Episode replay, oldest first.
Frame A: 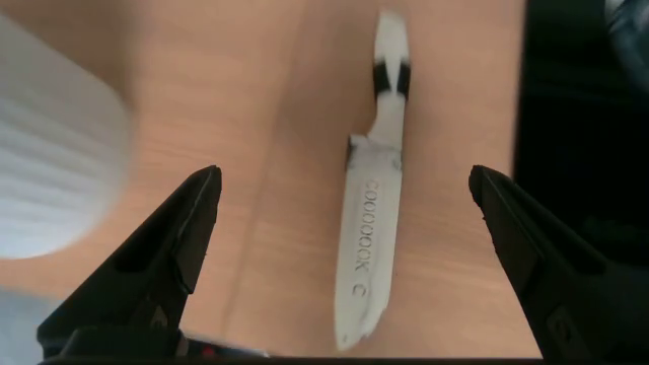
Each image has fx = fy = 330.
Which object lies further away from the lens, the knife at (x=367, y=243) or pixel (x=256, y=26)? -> pixel (x=256, y=26)
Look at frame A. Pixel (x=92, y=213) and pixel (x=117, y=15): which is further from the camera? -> pixel (x=117, y=15)
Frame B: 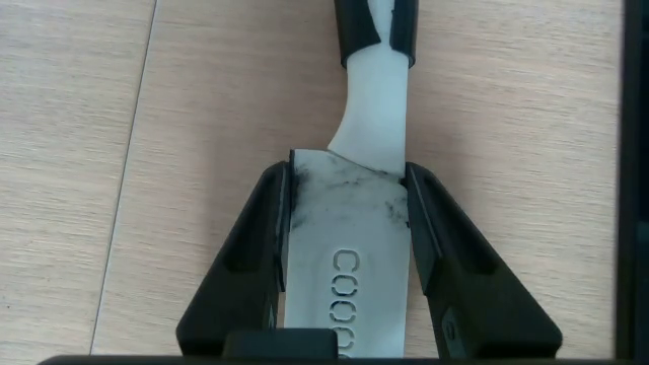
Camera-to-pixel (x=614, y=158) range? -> 15.0 centimeters
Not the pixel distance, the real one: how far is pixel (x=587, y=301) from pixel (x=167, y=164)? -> 19.6 centimeters
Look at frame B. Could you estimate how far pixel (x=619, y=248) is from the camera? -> 14.5 centimeters
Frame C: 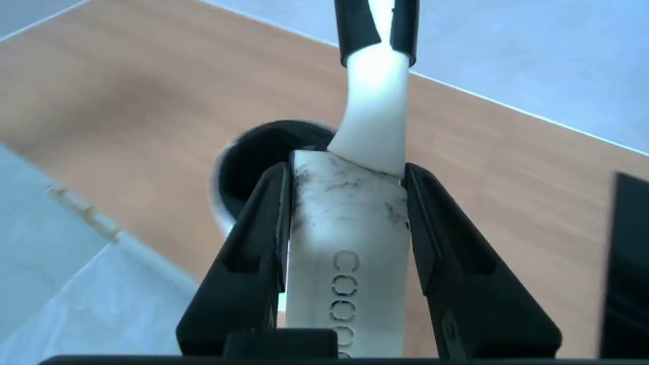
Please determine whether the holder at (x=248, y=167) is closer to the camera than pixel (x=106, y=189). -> yes
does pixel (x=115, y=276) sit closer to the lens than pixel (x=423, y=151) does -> no
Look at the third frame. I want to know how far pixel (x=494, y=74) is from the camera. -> 63.9 centimeters
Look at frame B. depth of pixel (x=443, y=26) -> 15.7 centimeters
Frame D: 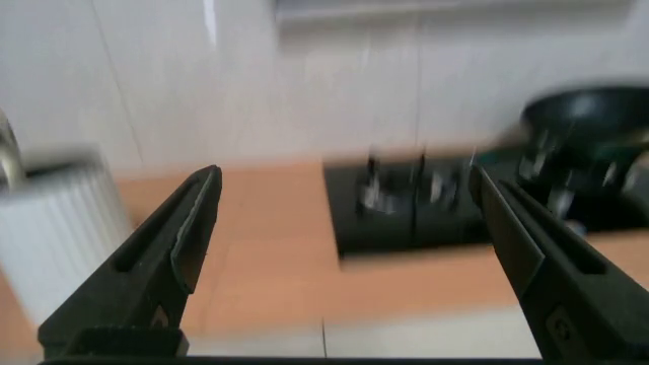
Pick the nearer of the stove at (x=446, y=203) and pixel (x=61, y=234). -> pixel (x=61, y=234)
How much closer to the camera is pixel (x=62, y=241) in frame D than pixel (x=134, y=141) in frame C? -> 26.2 centimeters
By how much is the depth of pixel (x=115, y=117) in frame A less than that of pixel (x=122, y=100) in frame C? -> 44.5 centimeters
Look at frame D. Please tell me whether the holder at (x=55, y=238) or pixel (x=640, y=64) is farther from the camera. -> pixel (x=640, y=64)
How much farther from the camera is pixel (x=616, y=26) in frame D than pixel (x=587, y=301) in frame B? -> 74.0 centimeters
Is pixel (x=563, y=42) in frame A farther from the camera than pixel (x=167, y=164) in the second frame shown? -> yes
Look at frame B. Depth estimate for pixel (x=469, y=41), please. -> 15.7 centimeters
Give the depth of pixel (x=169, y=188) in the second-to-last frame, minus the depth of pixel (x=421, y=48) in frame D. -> -28.5 centimeters
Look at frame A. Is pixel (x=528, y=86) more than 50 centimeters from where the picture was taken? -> no
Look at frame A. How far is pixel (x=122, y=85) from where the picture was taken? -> 31.9 centimeters
